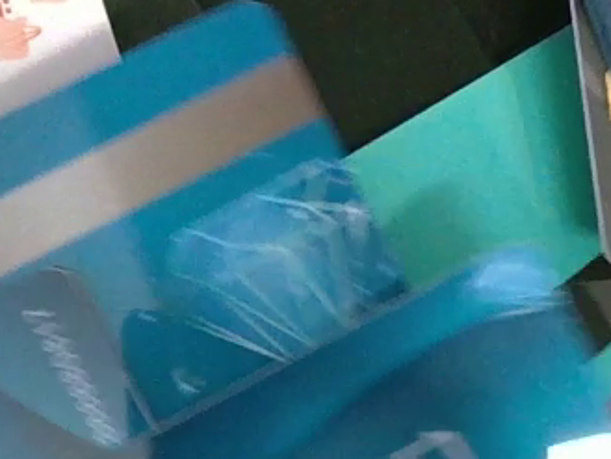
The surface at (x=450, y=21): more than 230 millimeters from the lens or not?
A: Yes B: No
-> B
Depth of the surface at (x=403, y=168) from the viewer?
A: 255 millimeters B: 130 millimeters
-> B
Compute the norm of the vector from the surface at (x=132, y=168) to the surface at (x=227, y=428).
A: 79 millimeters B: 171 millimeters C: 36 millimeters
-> C
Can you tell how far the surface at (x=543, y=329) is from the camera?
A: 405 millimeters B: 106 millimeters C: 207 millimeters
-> B
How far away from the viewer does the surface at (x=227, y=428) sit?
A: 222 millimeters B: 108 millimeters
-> B
